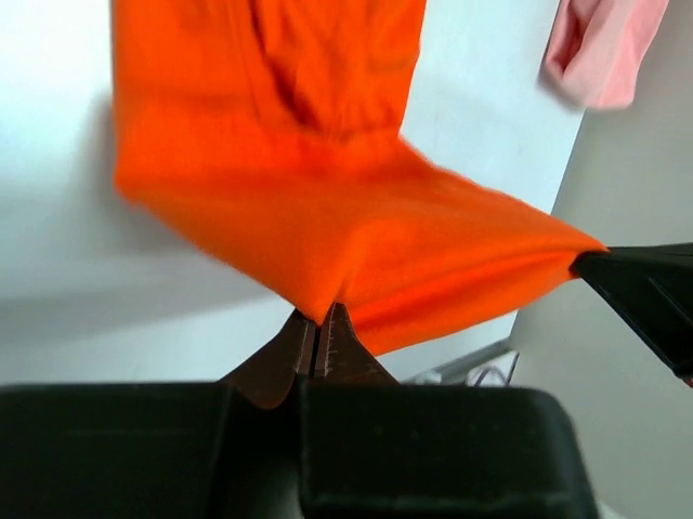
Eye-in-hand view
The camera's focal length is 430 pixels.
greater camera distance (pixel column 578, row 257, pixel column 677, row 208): pixel column 677, row 208
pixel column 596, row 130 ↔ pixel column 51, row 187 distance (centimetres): 74.8
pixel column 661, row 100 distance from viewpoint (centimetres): 61.9
